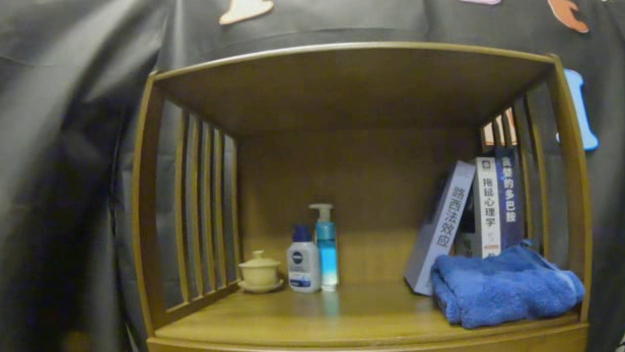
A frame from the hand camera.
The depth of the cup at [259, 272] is 577 mm.
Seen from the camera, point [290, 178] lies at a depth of 713 mm.
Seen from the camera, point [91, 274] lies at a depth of 628 mm.
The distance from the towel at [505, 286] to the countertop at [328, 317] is 230 mm.
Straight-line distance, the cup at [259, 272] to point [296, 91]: 362 mm.
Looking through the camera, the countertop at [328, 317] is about 395 mm away.
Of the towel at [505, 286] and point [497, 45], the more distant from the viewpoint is point [497, 45].
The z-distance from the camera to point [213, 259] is 550 mm.
